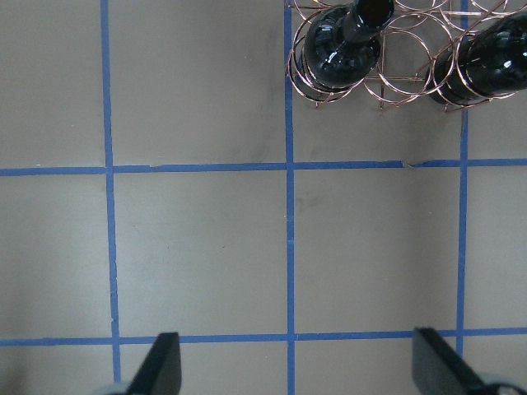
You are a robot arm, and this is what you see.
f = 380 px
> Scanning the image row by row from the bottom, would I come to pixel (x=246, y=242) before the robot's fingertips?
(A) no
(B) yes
A
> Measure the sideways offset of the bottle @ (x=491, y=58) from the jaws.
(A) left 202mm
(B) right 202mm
B
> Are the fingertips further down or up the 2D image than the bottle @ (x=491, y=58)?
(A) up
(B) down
B
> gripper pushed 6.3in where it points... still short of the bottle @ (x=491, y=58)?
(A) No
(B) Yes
B
